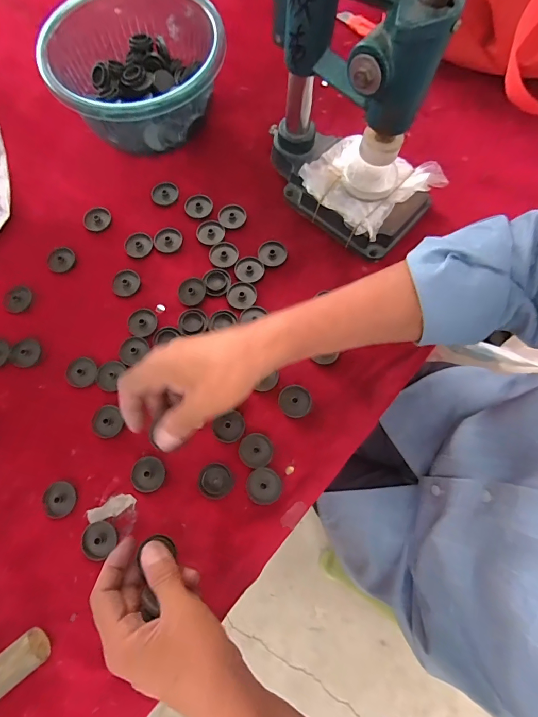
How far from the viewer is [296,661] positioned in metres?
0.94

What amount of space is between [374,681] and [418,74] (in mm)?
1191

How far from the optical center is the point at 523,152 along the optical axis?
1.633 ft

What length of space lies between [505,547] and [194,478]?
0.27 metres

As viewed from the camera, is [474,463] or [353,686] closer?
[474,463]

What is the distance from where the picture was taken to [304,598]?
967 millimetres

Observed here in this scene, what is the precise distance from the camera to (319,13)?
0.32 m

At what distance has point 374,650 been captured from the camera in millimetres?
931

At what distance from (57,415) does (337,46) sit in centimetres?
63.4

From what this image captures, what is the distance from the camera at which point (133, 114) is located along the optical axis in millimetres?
398

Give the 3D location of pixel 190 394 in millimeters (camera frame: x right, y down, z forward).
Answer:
(-61, 28, 284)

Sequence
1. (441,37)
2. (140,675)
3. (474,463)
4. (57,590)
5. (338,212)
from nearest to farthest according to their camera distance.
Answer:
(140,675), (441,37), (57,590), (474,463), (338,212)

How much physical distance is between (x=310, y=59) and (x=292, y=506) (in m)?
0.42

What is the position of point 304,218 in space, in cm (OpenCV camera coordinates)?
(4.1, -17.0, 45.6)

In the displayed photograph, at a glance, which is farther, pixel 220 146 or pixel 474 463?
pixel 220 146

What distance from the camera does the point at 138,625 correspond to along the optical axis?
26.7 cm

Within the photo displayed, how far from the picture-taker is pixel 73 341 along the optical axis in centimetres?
40.3

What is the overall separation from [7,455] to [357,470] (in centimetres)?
41.3

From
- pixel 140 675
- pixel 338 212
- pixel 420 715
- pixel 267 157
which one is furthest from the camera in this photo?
pixel 420 715

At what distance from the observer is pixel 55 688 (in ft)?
1.01

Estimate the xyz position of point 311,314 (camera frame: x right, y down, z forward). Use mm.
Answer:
(31, -34, 289)

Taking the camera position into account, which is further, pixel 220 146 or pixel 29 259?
pixel 220 146

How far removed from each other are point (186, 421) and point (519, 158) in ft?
1.73
